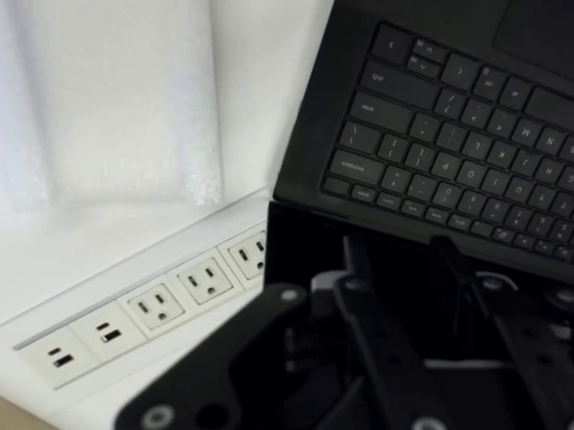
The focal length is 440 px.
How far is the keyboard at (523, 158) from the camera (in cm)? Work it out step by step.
Actual size ~ 10.5 cm
Endpoints: (496, 242), (547, 89)
Size in the image = sqrt((547 - 496)**2 + (242 - 89)**2) = 161 px
Distance = focal length * actual size / size in the image = 440 * 10.5 / 161 = 28.7 cm
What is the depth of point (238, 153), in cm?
27.0
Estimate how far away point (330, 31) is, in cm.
24.5
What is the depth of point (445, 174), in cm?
28.5
